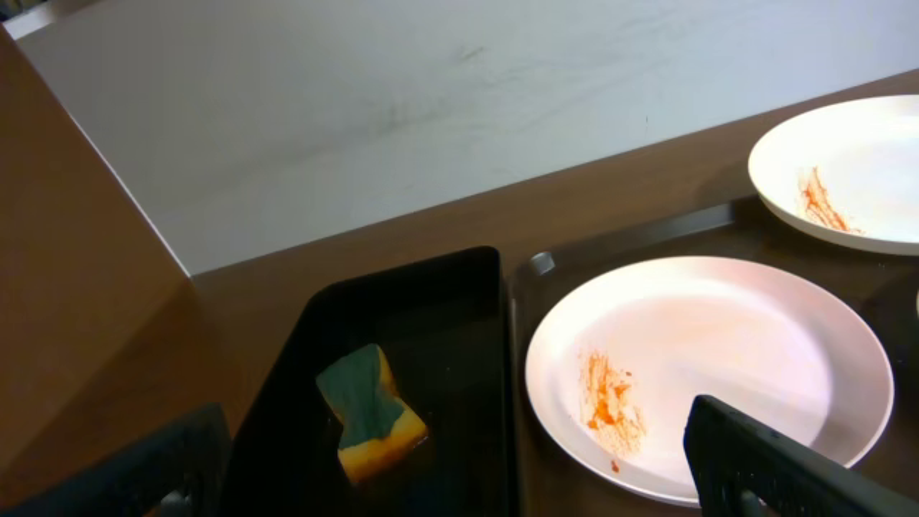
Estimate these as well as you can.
What lateral correction lines the TCP up with the sponge?
1.9 inches to the left.
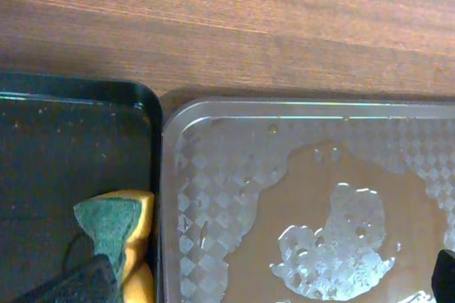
What lateral correction lines the TCP up with the sponge located at (113, 215)?
4.5 inches to the left.
